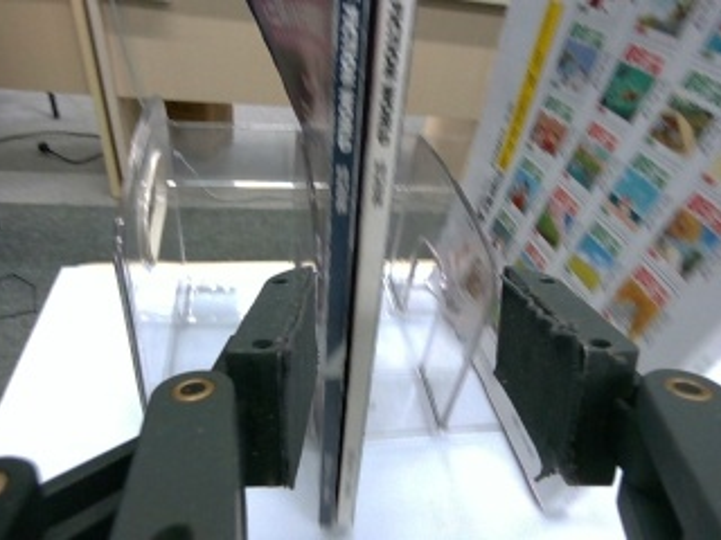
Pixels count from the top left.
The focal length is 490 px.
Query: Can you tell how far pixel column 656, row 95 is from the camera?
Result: about 203 millimetres
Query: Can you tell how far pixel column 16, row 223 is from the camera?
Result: about 1405 millimetres
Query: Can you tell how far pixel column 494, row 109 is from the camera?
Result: about 295 millimetres
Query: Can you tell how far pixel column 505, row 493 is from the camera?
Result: about 265 millimetres
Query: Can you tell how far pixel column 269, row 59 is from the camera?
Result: about 1385 millimetres
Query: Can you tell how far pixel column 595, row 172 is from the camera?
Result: about 233 millimetres
